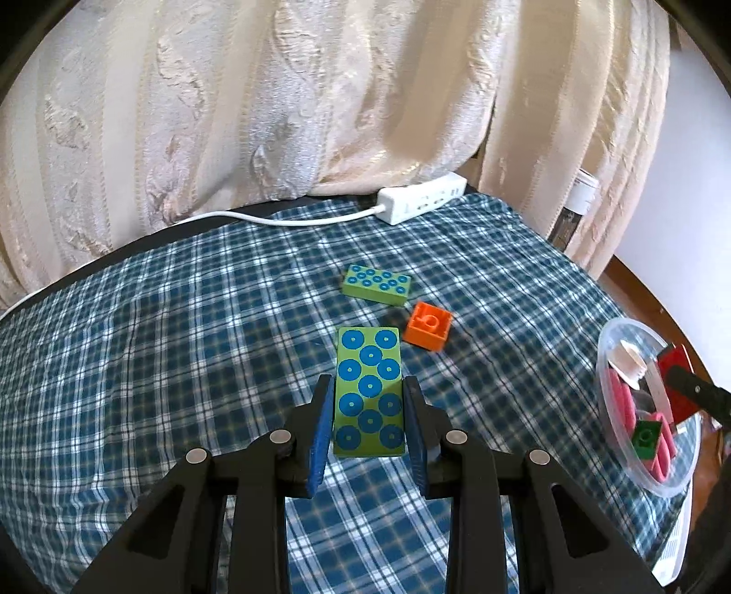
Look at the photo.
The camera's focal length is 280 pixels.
Q: In the displayed image, does the white power strip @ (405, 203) lie down or up relative to the orange brick @ (427, 328)?
A: up
Q: Work out the camera-relative left/right, up/down and forward/back move that takes the white power strip @ (405, 203) to the spot where the long green block @ (389, 287) is. Round it.
A: left 3 centimeters, down 12 centimeters, back 9 centimeters
Q: Thinking about the orange brick @ (427, 328), would the white power strip need to go farther away from the camera or closer to the camera to end up in the same spot?
A: closer
Q: Does the orange brick @ (427, 328) measure less than 5.9 centimeters in width? True or false?
A: true
